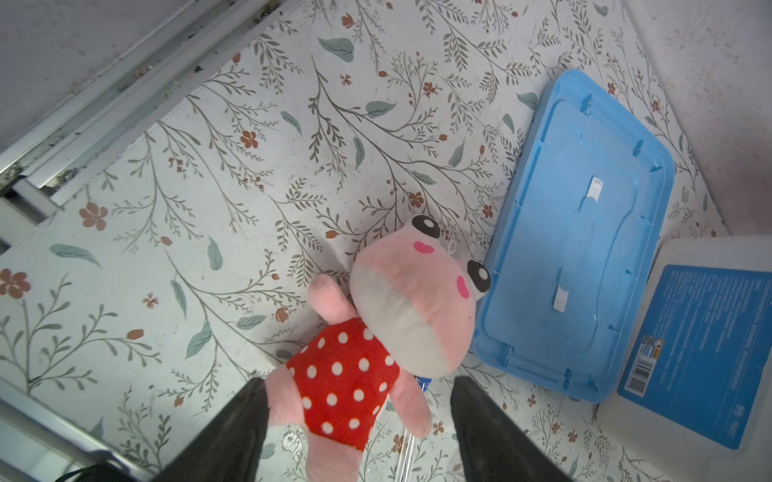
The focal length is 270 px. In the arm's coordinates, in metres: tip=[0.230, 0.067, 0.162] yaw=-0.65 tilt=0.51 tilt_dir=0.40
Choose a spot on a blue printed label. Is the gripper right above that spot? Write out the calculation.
Blue printed label: pixel (668, 370)
Going straight down, the gripper lands at: (317, 304)
Error right in the image ≈ 0.413 m
Error up in the image ≈ -0.101 m
Image right, in the arm's axes = (cos(yaw), sin(yaw)) = (cos(-0.65), sin(-0.65)) = (0.796, -0.605)
Image up, in the arm's axes = (-sin(yaw), cos(yaw)) = (0.605, 0.796)
Move = error right × image right + error up × image up = 0.413 × (0.796, -0.605) + (-0.101) × (0.605, 0.796) = (0.268, -0.330) m
Target = tip + move = (0.230, 0.067) + (0.268, -0.330) = (0.498, -0.263) m
Distance to move = √(0.268² + (-0.330)²) = 0.425 m
Lined up (within 0.02 m)? 0.425 ≥ 0.02, so no
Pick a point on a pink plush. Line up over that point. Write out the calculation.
Pink plush: pixel (403, 335)
Going straight down, the gripper lands at: (317, 304)
Error right in the image ≈ 0.056 m
Error up in the image ≈ -0.017 m
Image right, in the arm's axes = (cos(yaw), sin(yaw)) = (cos(-0.65), sin(-0.65)) = (0.796, -0.605)
Image up, in the arm's axes = (-sin(yaw), cos(yaw)) = (0.605, 0.796)
Move = error right × image right + error up × image up = 0.056 × (0.796, -0.605) + (-0.017) × (0.605, 0.796) = (0.034, -0.047) m
Target = tip + move = (0.230, 0.067) + (0.034, -0.047) = (0.264, 0.020) m
Distance to move = √(0.034² + (-0.047)²) = 0.058 m
Lined up already (within 0.02 m)? 0.058 ≥ 0.02, so no
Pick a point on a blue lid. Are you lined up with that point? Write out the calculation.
Blue lid: pixel (585, 205)
Going straight down, the gripper lands at: (317, 304)
Error right in the image ≈ 0.339 m
Error up in the image ≈ 0.084 m
Image right, in the arm's axes = (cos(yaw), sin(yaw)) = (cos(-0.65), sin(-0.65)) = (0.796, -0.605)
Image up, in the arm's axes = (-sin(yaw), cos(yaw)) = (0.605, 0.796)
Move = error right × image right + error up × image up = 0.339 × (0.796, -0.605) + 0.084 × (0.605, 0.796) = (0.321, -0.138) m
Target = tip + move = (0.230, 0.067) + (0.321, -0.138) = (0.551, -0.071) m
Distance to move = √(0.321² + (-0.138)²) = 0.349 m
Lined up (within 0.02 m)? 0.349 ≥ 0.02, so no
